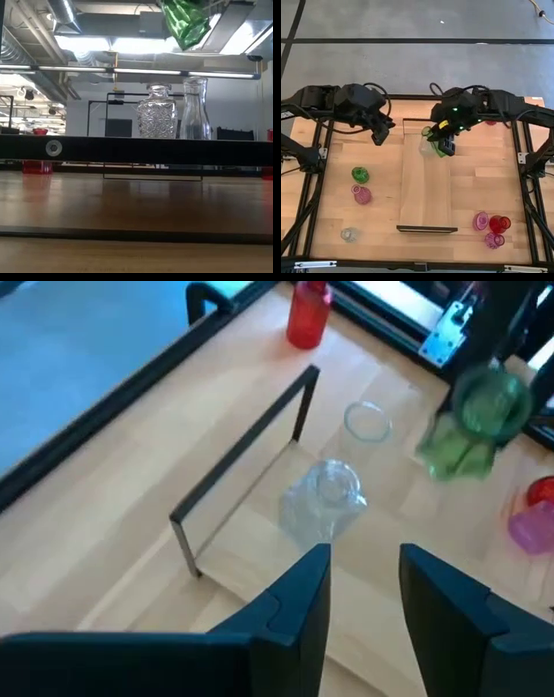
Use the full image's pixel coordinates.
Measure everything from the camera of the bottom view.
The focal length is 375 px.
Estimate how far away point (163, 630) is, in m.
0.397
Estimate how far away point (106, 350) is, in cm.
150.5
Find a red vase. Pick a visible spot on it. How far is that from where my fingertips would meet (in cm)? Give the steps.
Where the fingertips would meet: pixel (363, 558), depth ≈ 11.0 cm
Red vase: pixel (307, 314), depth ≈ 56.8 cm
Ahead = object depth - fingertip depth = 56.8 - 11.0 = 45.8 cm
Right of the fingertips ≈ -4.2 cm
Down from the fingertips ≈ -29.2 cm
Straight-line distance = sqrt(ahead^2 + right^2 + down^2) = sqrt(45.8^2 + (-4.2)^2 + (-29.2)^2) = 54.5 cm
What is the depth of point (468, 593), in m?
0.073
